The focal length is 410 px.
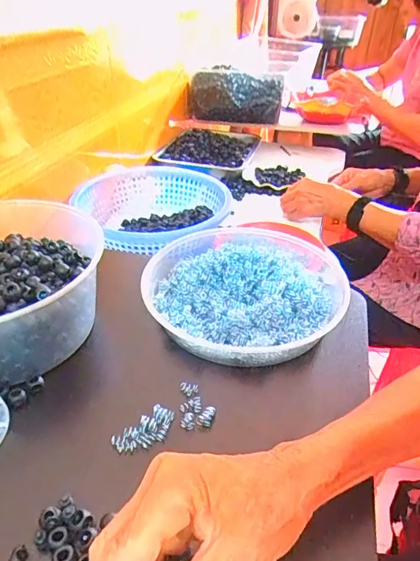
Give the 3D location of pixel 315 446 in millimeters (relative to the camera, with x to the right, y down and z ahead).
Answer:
(61, 97, 239)

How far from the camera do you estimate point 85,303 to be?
408 mm

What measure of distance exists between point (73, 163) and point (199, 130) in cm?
48.9

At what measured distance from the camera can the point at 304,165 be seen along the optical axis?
1.207 meters

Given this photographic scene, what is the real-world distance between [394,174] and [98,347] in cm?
69.4

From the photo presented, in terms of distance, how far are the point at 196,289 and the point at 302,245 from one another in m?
0.150

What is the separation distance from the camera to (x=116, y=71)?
4.041 feet

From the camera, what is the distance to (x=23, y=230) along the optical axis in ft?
1.907

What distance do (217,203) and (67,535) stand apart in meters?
0.611

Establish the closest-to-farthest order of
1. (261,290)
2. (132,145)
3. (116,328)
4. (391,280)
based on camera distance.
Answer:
(261,290)
(116,328)
(391,280)
(132,145)

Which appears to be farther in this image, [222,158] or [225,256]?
[222,158]

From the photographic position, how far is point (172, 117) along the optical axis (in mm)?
1359

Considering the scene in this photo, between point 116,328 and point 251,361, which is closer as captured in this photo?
point 251,361

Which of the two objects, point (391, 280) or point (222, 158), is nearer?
point (391, 280)

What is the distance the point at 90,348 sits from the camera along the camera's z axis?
520 millimetres

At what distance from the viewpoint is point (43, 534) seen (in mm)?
276

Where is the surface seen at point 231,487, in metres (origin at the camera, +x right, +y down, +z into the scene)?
(0.011, 0.106, 0.209)

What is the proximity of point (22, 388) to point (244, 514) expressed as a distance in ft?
0.835

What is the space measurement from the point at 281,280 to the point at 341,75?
0.987 meters

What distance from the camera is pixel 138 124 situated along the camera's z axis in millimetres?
1409

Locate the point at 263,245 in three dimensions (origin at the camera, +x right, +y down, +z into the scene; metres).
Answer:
(0.068, -0.046, 0.528)

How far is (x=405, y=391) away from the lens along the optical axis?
28.4cm

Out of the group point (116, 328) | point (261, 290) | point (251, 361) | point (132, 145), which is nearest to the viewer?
point (251, 361)
